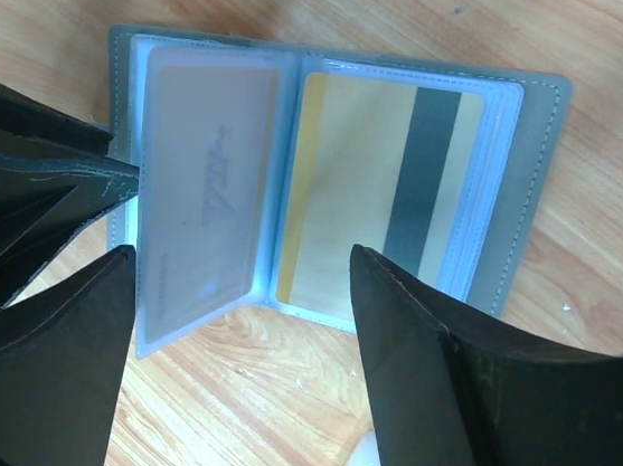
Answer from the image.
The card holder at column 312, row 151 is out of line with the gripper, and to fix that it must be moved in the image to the left.
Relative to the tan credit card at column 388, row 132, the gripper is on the left.
